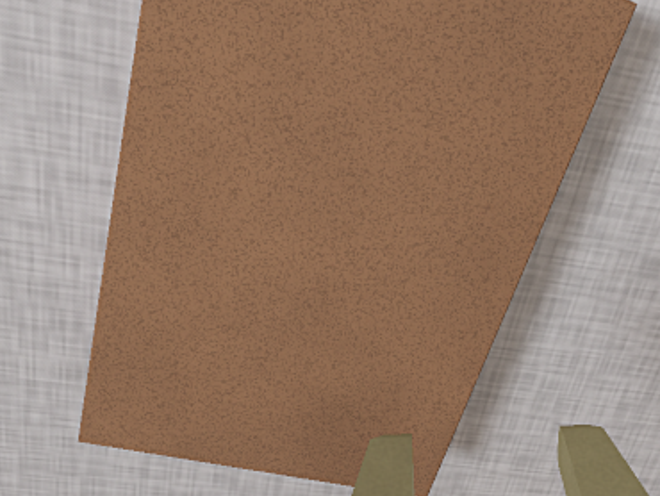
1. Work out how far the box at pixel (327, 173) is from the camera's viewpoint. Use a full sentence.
The distance between the lens and the box at pixel (327, 173) is 21.5 cm.
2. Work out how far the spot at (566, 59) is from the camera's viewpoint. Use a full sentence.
The distance between the lens and the spot at (566, 59) is 19.4 cm.
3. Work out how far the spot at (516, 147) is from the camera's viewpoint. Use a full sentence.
The distance between the lens and the spot at (516, 147) is 20.8 cm.
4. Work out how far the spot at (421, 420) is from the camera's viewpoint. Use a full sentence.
The distance between the lens and the spot at (421, 420) is 26.2 cm.
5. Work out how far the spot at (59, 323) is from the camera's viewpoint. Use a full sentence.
The distance between the lens and the spot at (59, 323) is 30.2 cm.
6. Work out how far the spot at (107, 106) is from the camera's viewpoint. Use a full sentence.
The distance between the lens and the spot at (107, 106) is 25.6 cm.
